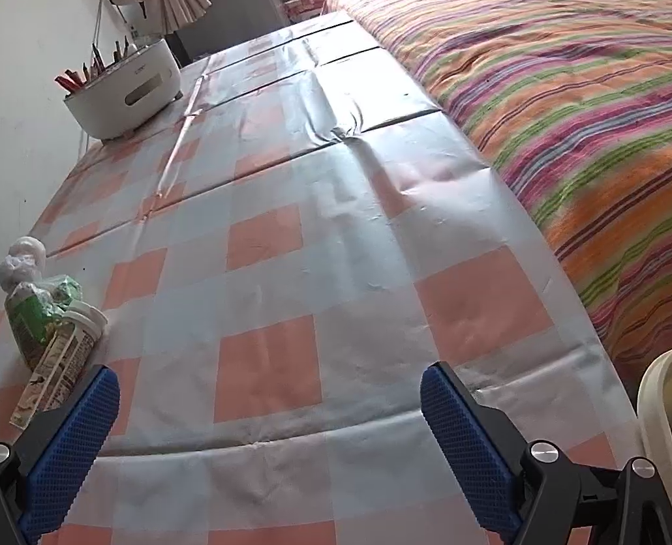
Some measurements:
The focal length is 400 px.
farther from camera (the surface at column 294, row 271 vs the surface at column 530, row 38): surface at column 530, row 38
est. distance the surface at column 143, row 316 to the surface at column 419, row 205 (centimetres): 20.1
the surface at column 143, row 316 depth from viewpoint (centimetres): 25.5
the surface at column 413, row 481 vs the surface at column 419, row 205 farther: surface at column 419, row 205
estimated 3D distance, the surface at column 209, row 477 to the surface at column 413, row 481 (centimetres): 9.2
the surface at column 209, row 477 depth (from camera) (centimetres): 16.2
distance camera to the surface at column 390, row 510 (centimetres): 13.5
the surface at column 294, row 271 to the surface at column 390, row 510 dist (centimetres): 15.1
